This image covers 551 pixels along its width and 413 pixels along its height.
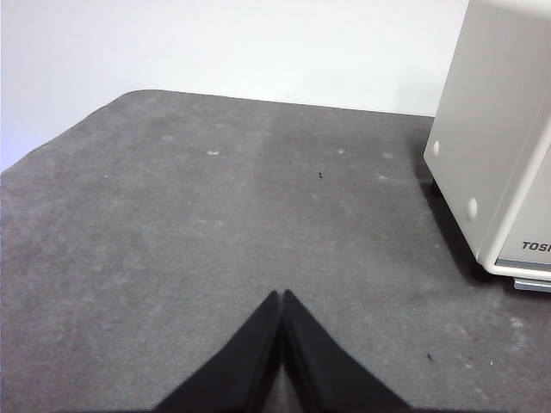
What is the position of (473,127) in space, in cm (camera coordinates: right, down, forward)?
(16.3, -6.8, 33.6)

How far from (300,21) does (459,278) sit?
48.4cm

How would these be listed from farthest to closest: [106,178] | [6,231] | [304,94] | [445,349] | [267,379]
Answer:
[304,94] → [106,178] → [6,231] → [445,349] → [267,379]

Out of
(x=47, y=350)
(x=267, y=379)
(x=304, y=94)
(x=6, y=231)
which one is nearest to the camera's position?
(x=267, y=379)

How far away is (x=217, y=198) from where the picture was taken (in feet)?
1.345

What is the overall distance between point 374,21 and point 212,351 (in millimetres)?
577

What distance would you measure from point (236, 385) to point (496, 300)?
0.300 meters

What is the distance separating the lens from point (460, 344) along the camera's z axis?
10.69 inches

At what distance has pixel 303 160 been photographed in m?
0.507

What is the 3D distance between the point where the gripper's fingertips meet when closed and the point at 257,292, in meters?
0.179

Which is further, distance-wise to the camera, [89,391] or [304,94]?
[304,94]

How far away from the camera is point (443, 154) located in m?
0.400

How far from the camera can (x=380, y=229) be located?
38.5 cm

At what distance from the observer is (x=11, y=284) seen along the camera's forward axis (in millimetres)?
286

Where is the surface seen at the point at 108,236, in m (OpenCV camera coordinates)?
(-0.151, 0.026, 0.343)

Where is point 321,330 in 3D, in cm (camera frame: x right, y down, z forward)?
(0.9, 2.9, 9.1)

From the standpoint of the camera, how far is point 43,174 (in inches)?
16.74

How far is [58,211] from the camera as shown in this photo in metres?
0.368

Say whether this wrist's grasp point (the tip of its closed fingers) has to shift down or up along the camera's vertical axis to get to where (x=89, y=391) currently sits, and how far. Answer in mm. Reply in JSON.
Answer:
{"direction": "down", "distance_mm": 75}

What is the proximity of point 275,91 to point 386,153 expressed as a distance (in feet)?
0.815

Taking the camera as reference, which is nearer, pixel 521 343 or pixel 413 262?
pixel 521 343

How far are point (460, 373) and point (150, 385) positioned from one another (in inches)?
7.55

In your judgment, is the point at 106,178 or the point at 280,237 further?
the point at 106,178

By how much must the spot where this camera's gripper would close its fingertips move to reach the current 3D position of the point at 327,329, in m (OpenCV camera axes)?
(0.031, 0.056, 0.150)

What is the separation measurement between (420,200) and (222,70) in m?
0.417

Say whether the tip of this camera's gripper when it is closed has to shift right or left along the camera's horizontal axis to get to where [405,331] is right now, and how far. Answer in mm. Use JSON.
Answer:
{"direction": "right", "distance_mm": 86}

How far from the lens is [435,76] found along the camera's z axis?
67.3cm
